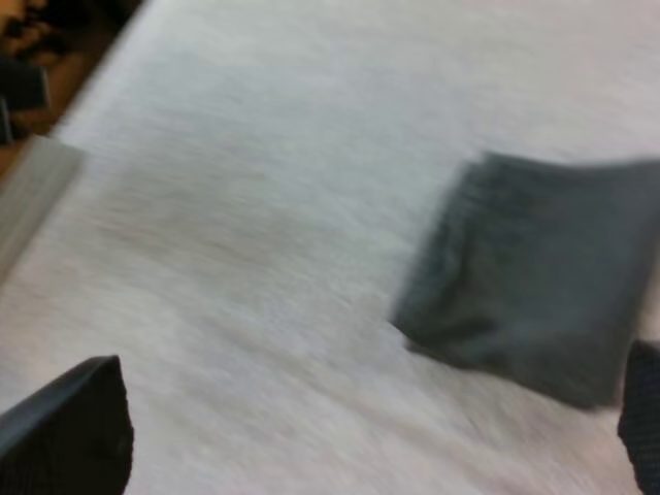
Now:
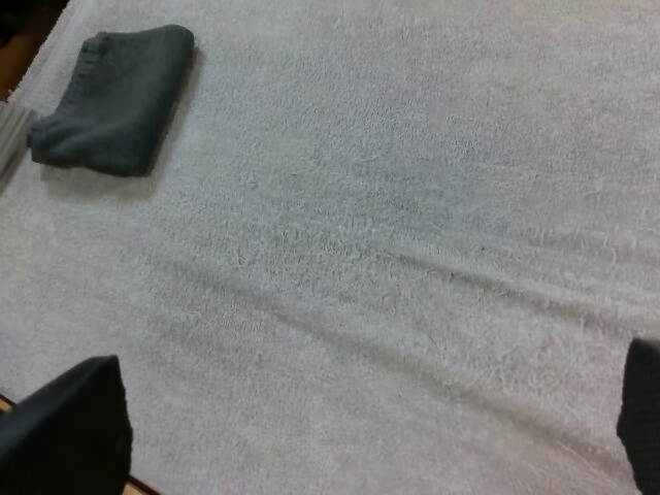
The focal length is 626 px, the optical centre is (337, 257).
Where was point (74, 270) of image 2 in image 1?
[103, 317]
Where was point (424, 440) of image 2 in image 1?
out of view
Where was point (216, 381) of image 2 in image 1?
[240, 447]
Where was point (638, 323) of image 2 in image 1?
out of view
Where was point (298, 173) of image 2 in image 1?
[333, 230]
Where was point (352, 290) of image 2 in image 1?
[385, 360]
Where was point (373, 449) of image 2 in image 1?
out of view
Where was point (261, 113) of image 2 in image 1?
[297, 165]
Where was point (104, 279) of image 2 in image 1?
[132, 329]
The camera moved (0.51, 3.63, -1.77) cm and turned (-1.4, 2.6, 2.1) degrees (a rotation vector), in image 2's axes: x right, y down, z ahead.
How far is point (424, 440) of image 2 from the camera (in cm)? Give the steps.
Match in image 1: out of view, so can't triangulate
Depth by eye ≈ 39.2 cm
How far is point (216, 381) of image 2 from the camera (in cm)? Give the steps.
Match in image 1: (240, 447)
Lens distortion: small
Corrected for the turn = (240, 447) rotated by (1.4, -2.6, -2.1) degrees = (218, 436)
Parallax in y = 436 − 381 = 55 px
Pixels from centre = 436 − 257 = 179 px
Depth = (focal length × move down − pixels from centre × move ahead) / parallax = (626 × 3.63 − 179 × (-1.77)) / 55 = (2272.38 − (-316.83)) / 55 = 2589.21 / 55 = 47.1 cm
